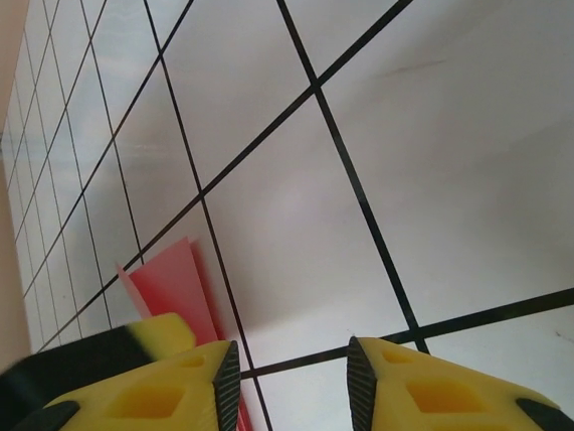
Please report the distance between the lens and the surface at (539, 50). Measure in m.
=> About 0.102 m
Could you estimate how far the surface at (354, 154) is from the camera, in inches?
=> About 5.8 in
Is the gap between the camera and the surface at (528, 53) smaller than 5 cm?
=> No
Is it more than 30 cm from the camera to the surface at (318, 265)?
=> No
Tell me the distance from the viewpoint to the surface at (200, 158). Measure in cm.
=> About 22.5 cm
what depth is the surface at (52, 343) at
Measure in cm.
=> About 53.4 cm
